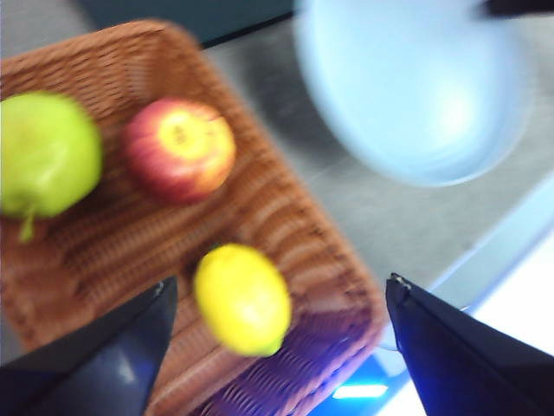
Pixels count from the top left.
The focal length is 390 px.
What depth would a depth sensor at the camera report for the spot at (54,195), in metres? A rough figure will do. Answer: About 0.24 m
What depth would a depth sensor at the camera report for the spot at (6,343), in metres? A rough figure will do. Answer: About 0.25 m
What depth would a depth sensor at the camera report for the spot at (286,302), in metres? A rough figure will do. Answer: About 0.27 m
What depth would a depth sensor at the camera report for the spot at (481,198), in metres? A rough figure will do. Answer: About 0.43 m
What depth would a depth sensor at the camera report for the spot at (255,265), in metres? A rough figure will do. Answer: About 0.27 m
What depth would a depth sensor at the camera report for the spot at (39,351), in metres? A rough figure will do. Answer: About 0.07 m
